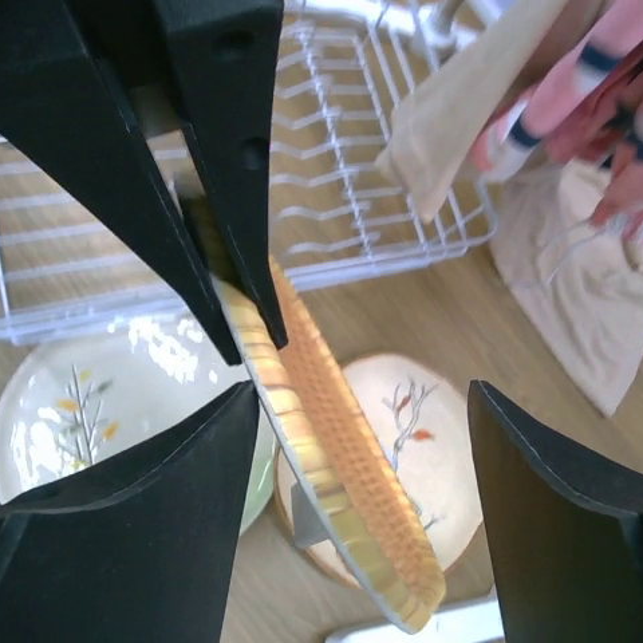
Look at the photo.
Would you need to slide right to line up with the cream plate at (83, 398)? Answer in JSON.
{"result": false}

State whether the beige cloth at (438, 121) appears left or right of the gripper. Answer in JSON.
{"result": "right"}

